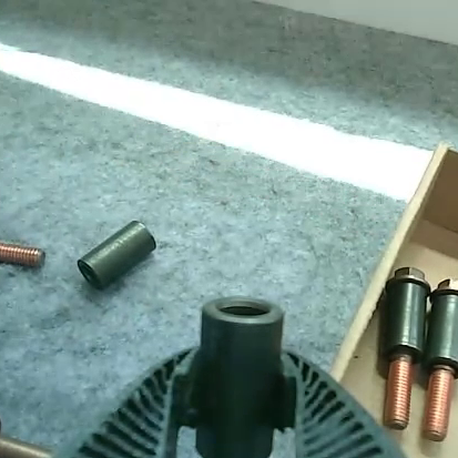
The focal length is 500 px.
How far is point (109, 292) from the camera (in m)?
0.235
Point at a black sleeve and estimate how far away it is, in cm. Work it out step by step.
Location: (242, 383)
Edges: (191, 380), (285, 384)
Span in pixels = √((285 - 191)² + (384 - 380)²) = 94 px
True span ≈ 2.2 cm
Distance = focal length × true span / span in pixels = 500 × 2.2 / 94 = 11.7 cm
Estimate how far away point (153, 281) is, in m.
0.242
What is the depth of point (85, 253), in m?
0.248
